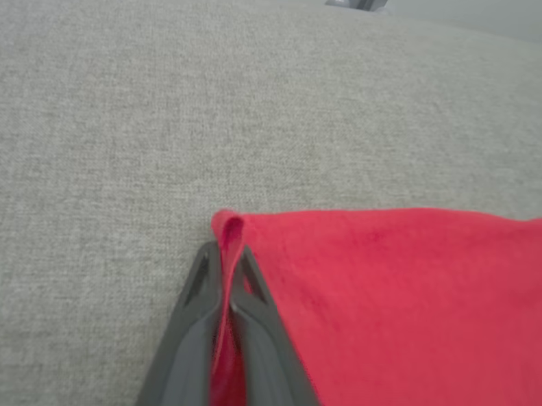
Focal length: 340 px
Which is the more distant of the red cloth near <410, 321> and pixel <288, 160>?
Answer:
pixel <288, 160>
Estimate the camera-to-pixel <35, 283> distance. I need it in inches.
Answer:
about 3.3 inches
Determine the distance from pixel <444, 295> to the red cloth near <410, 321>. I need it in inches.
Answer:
about 0.7 inches
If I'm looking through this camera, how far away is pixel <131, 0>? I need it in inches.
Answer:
about 7.1 inches
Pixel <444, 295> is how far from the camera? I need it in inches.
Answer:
about 4.3 inches
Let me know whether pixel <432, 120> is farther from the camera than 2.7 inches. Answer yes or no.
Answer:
yes
